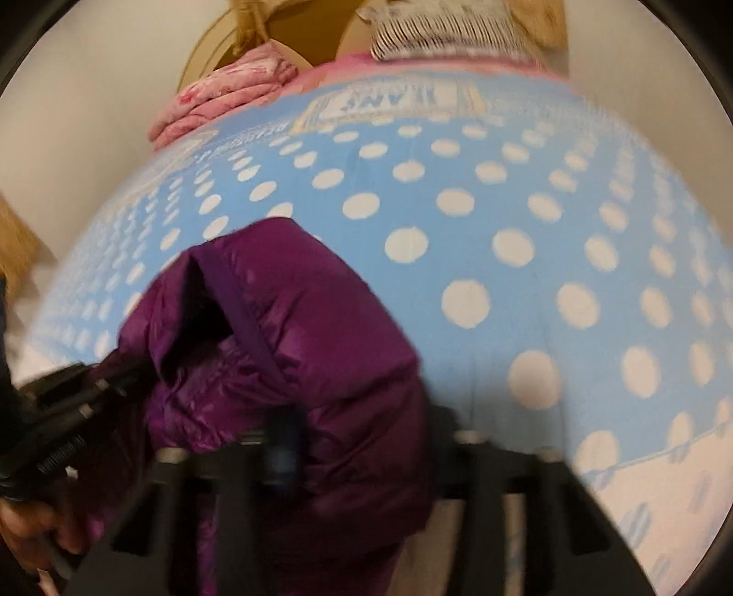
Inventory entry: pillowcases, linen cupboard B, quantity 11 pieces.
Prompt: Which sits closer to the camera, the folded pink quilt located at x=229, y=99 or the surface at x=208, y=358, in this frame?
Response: surface at x=208, y=358

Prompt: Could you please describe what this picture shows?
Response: A wide-angle view shows a shiny purple padded garment held over a bed with a blue and white polka-dot cover, with folded pink bedding and a patterned pillow at the far end.

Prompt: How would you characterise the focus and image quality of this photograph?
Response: Soft and somewhat blurry, with wide-angle distortion

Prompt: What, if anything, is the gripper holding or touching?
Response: A purple puffer garment

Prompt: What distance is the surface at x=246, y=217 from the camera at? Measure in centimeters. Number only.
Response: 22.3

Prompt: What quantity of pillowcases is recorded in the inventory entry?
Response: The recorded quantity is 11 pieces.

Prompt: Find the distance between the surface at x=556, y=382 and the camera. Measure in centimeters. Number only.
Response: 10.1

